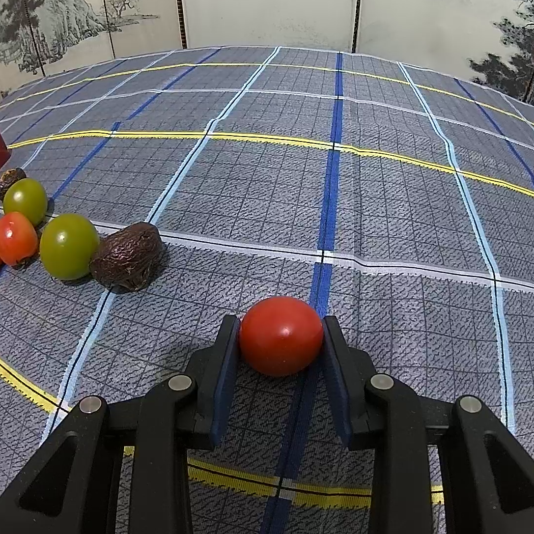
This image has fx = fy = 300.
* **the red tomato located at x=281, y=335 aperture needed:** 3.1 cm.
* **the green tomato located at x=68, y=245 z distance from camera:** 12.6 cm.
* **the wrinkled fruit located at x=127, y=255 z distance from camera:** 12.4 cm.
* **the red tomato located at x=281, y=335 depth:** 10.1 cm.
